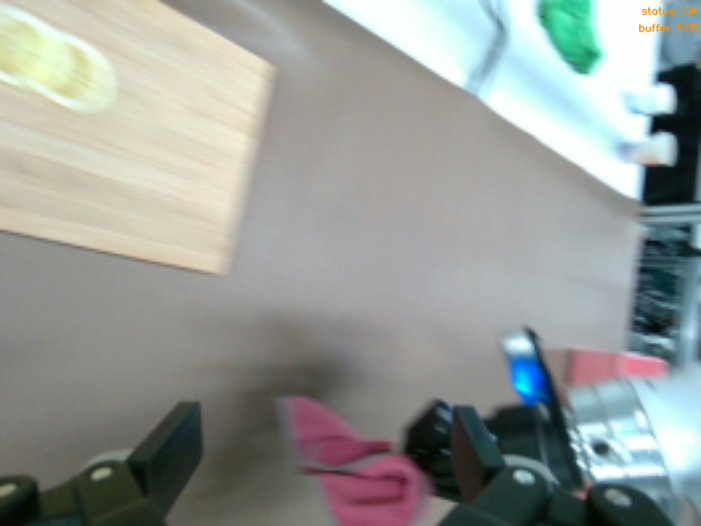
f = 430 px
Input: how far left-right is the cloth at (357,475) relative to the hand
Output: 1.3 centimeters to the right
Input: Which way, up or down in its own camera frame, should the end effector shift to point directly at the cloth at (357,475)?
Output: down
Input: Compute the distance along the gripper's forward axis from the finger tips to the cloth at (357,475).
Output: around 15.4 centimeters
